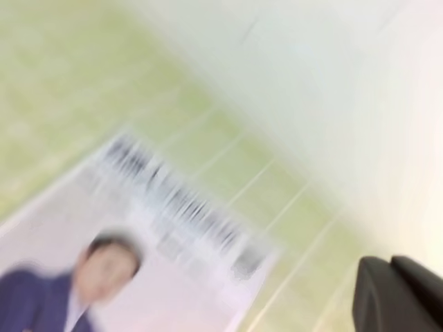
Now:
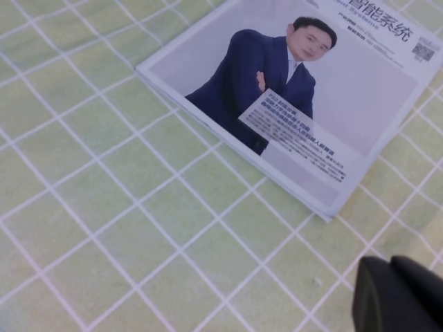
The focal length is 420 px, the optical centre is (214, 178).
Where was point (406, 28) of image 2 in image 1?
[233, 229]
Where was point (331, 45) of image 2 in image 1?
[134, 271]
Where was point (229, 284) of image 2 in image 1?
out of view
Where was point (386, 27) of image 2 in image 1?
[207, 233]
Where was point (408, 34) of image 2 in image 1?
[233, 239]
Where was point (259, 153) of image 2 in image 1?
out of view
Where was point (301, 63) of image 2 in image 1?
[88, 308]
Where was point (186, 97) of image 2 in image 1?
out of view
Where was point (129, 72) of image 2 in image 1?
out of view
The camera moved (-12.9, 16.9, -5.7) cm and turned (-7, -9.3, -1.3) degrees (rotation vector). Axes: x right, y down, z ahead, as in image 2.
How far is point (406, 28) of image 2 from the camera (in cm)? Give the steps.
Same point in image 1: (233, 229)
Lens distortion: small
Corrected for the turn = (233, 229) rotated by (7, 9.3, 1.3) degrees = (302, 179)
Shift in y = 179 - 28 = 151 px
Pixels from centre = 179 - 178 = 1 px
Depth = (focal length · move down - pixels from centre · move ahead) / shift = (420 · 16.9 - 1 · (-5.7)) / 151 = (7098 - (-5.7)) / 151 = 7103.7 / 151 = 47.0 cm
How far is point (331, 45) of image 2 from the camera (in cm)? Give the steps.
Same point in image 1: (134, 271)
Lens distortion: small
Corrected for the turn = (134, 271) rotated by (7, 9.3, 1.3) degrees = (203, 216)
Shift in y = 216 - 45 = 171 px
Pixels from centre = 216 - 178 = 38 px
Depth = (focal length · move down - pixels from centre · move ahead) / shift = (420 · 16.9 - 38 · (-5.7)) / 171 = (7098 - (-216.6)) / 171 = 7314.6 / 171 = 42.8 cm
